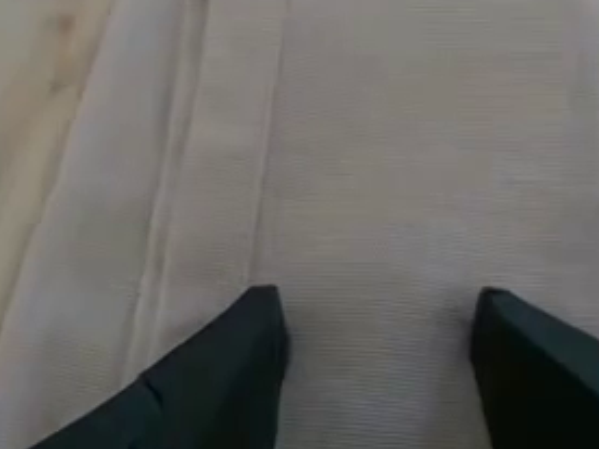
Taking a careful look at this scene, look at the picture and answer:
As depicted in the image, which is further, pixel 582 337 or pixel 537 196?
pixel 537 196

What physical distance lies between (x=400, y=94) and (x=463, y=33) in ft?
0.051

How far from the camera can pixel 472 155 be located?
110 millimetres

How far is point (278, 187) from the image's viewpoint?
106mm

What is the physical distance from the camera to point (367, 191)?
0.107 meters

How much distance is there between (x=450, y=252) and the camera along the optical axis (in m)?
0.106

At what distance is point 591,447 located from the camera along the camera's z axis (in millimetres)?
70

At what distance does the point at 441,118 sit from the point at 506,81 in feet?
0.042

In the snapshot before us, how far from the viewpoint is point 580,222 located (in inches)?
4.22

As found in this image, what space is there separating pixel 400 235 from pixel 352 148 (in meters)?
0.015

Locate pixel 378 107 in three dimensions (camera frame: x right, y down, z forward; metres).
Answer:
(0.013, -0.019, 0.112)

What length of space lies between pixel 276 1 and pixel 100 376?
0.215 feet

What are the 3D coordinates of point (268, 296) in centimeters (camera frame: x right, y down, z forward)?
(-0.5, 1.0, 10.2)

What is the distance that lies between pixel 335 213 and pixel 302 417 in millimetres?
30

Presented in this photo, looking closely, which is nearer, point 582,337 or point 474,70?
point 582,337

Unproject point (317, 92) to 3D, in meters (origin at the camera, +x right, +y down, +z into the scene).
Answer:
(0.003, -0.021, 0.112)

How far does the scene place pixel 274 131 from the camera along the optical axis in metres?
0.109

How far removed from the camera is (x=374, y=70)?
113mm

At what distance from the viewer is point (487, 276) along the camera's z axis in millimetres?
106

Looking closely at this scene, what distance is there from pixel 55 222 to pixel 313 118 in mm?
42
